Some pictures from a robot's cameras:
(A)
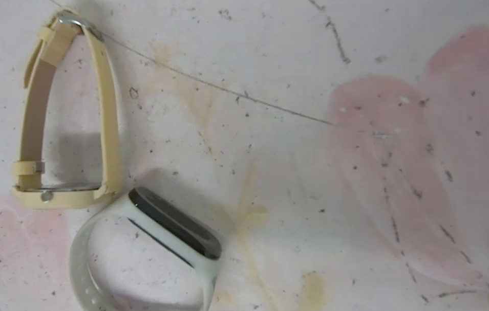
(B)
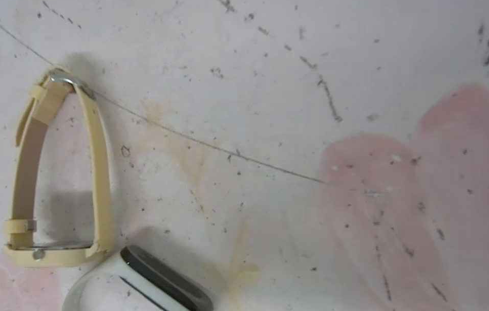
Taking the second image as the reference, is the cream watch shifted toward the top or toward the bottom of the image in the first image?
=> Toward the top.
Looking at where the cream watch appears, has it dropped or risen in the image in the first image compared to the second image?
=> Risen.
